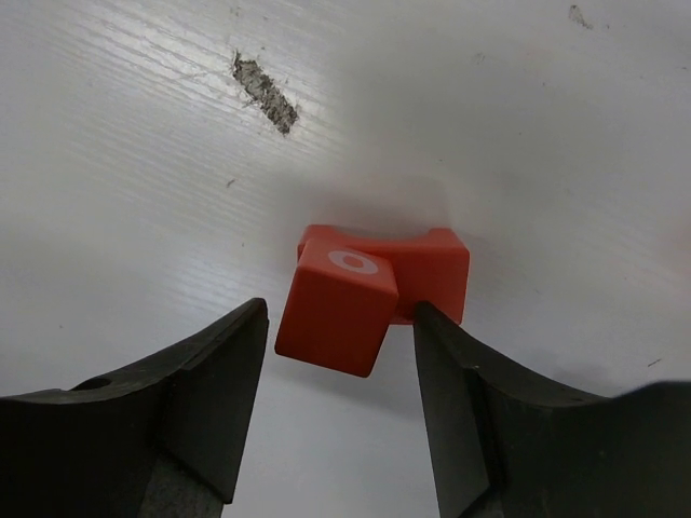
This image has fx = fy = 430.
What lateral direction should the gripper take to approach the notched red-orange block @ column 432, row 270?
right
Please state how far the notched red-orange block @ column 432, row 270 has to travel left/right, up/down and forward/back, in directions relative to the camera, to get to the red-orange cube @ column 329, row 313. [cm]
3.4 cm to the left, 1.1 cm down, 2.7 cm back
